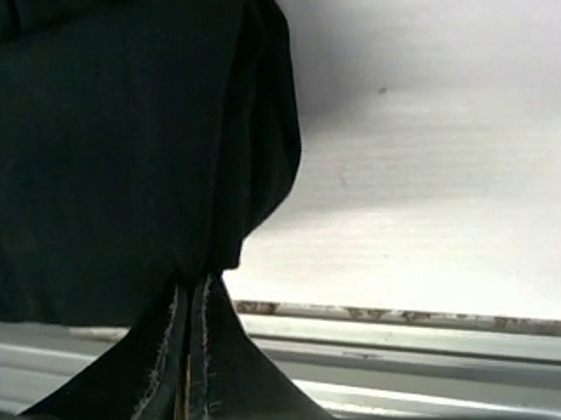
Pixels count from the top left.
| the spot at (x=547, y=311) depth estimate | 20.7 cm |
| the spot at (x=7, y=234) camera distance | 18.9 cm |
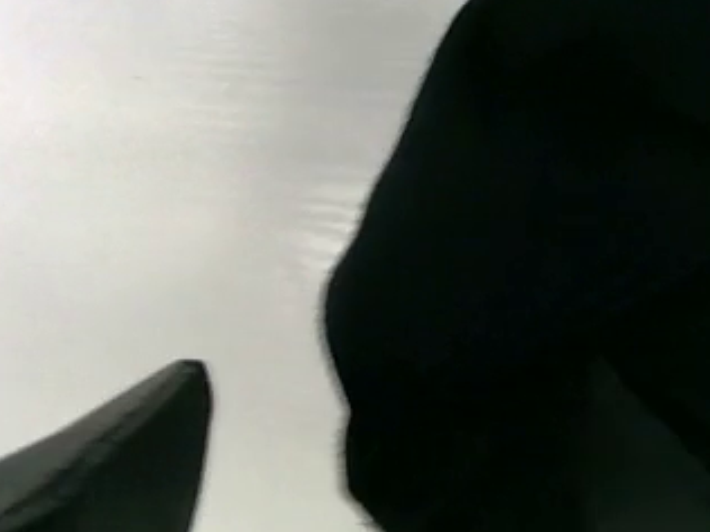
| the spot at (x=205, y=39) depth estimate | 26.1 cm |
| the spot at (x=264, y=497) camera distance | 30.6 cm |
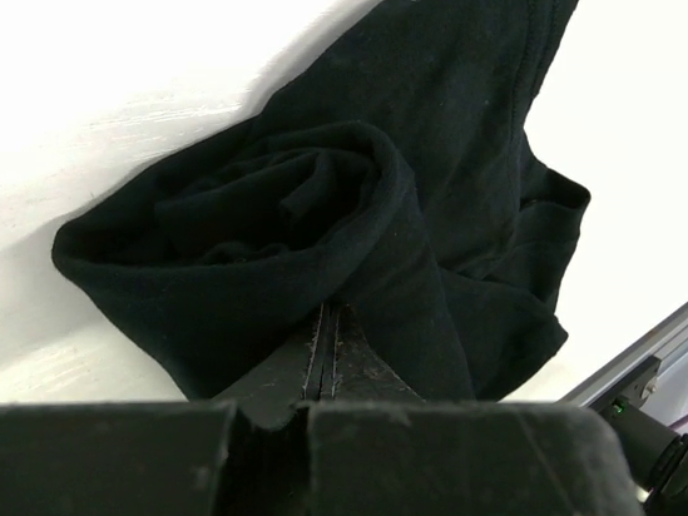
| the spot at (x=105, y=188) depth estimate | 13.2 cm |
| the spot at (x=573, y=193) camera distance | 25.2 cm |
